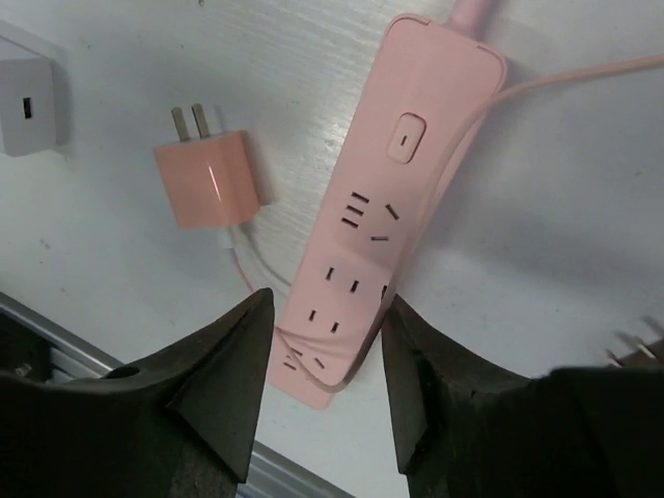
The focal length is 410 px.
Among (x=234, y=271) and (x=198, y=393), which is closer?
(x=198, y=393)

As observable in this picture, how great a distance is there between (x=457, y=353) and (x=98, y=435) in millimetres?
66

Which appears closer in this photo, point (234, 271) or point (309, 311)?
point (309, 311)

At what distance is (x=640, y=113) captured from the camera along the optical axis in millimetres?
145

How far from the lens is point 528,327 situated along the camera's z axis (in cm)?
19.7

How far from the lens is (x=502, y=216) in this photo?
17.8cm

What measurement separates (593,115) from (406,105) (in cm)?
7.1

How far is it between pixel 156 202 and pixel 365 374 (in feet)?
0.536

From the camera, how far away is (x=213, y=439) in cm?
8.3

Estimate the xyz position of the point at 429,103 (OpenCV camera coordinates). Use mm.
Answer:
(31, -50, 142)

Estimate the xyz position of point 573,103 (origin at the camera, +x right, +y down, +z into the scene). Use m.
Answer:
(0.087, -0.054, 0.151)

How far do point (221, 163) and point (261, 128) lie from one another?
27mm

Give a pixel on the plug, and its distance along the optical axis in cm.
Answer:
(209, 182), 19.3 cm

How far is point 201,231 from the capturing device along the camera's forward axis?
0.242m

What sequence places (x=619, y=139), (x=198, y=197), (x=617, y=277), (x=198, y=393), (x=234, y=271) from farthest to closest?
(x=234, y=271), (x=198, y=197), (x=617, y=277), (x=619, y=139), (x=198, y=393)

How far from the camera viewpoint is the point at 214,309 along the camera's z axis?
26.9cm

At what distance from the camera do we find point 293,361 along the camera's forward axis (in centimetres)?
22.4

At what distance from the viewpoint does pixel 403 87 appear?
0.470 ft
